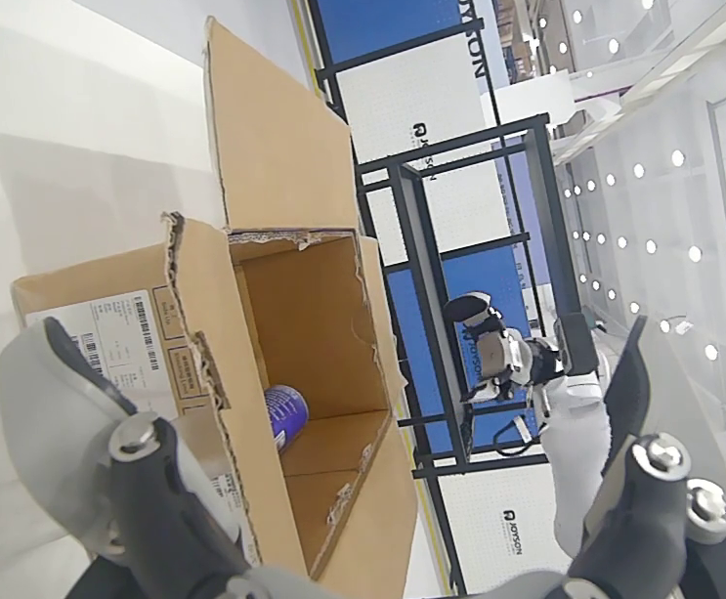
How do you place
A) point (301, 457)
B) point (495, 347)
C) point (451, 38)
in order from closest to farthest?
1. point (301, 457)
2. point (495, 347)
3. point (451, 38)

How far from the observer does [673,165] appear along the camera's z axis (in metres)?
5.168

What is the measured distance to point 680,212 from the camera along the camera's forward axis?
5174mm

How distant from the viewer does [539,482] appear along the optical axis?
2.901 metres

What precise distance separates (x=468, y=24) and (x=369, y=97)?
31.03 inches

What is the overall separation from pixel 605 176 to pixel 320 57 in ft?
15.309

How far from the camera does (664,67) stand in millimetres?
4378

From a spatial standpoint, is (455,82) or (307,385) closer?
(307,385)

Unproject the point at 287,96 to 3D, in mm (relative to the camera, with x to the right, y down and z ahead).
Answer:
(-57, -153, 358)

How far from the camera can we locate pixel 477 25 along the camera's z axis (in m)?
2.949

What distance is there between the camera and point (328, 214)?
44.5 centimetres

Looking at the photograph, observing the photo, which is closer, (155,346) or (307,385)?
(155,346)

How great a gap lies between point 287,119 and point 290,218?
7.4 cm

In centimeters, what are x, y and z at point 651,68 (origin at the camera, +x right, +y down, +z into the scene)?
(299.5, -241.4, 453.7)

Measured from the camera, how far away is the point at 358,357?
1.903 feet

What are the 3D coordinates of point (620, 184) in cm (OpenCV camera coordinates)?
(352.8, -158.6, 607.6)

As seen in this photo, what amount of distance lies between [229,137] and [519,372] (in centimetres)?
42.5

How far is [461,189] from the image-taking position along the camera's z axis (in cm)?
310.9

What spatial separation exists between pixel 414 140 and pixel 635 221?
14.376ft

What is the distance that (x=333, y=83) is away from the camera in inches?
127.40

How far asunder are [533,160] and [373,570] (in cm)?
93.6

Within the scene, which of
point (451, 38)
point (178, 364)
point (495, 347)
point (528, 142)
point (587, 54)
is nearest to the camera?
point (178, 364)

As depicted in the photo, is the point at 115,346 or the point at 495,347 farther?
the point at 495,347
